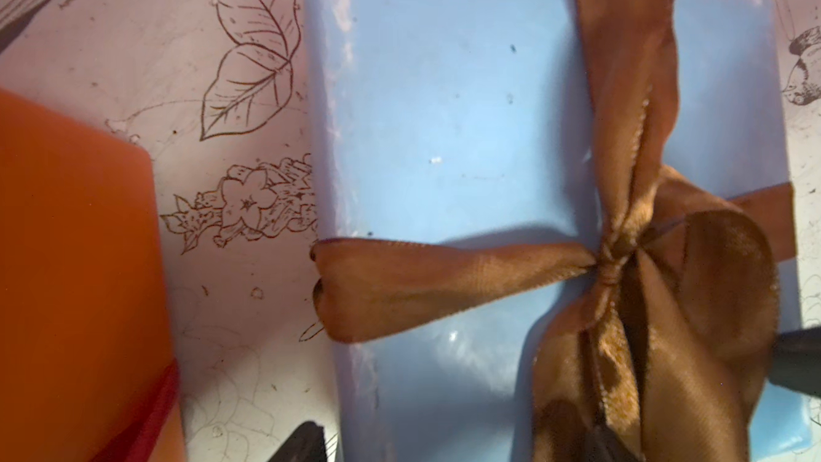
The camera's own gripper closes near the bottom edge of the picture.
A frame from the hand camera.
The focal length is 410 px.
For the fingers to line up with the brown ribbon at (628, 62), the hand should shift 0.038 metres right.
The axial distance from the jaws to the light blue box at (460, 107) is 0.031 metres.
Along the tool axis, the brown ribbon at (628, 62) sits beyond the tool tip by 0.035 metres.
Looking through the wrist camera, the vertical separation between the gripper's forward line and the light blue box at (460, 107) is 0.066 metres up.
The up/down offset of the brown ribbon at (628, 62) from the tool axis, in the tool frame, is 0.075 metres up.
